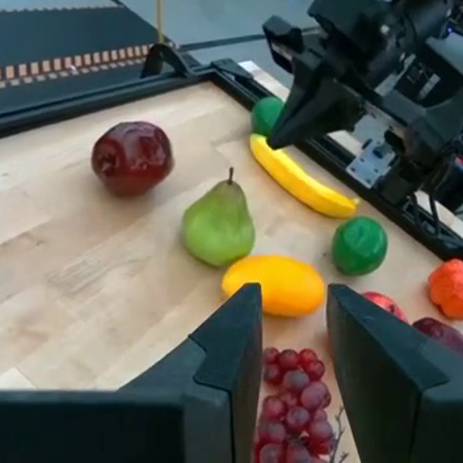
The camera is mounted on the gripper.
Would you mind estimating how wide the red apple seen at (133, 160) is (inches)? 3.1 inches.
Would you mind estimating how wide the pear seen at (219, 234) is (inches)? 2.8 inches.
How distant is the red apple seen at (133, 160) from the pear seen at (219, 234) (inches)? 4.3 inches.
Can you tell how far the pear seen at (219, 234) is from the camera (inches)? 16.4 inches.
